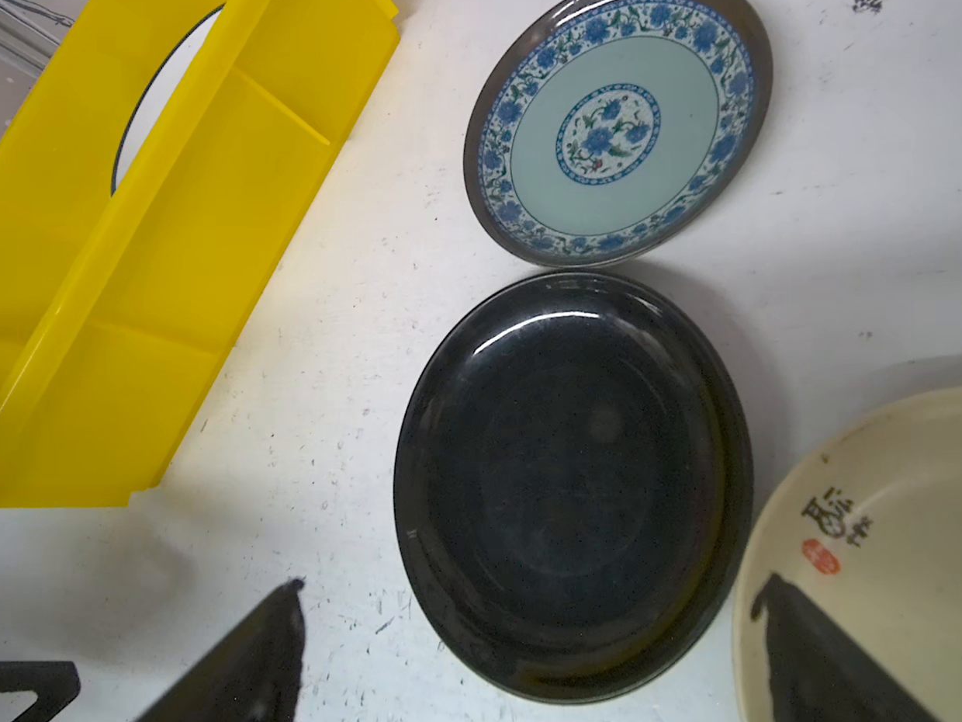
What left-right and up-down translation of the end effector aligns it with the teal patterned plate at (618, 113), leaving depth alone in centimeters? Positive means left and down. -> -4.0, -5.4
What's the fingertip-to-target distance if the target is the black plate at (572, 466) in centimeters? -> 12.4
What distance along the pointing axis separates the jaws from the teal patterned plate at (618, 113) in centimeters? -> 21.4
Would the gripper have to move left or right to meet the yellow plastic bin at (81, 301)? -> left
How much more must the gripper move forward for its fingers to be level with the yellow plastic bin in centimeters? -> 17.6
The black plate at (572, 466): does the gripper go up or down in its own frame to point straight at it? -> down
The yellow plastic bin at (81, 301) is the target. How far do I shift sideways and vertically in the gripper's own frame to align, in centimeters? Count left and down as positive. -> 23.4, 2.6
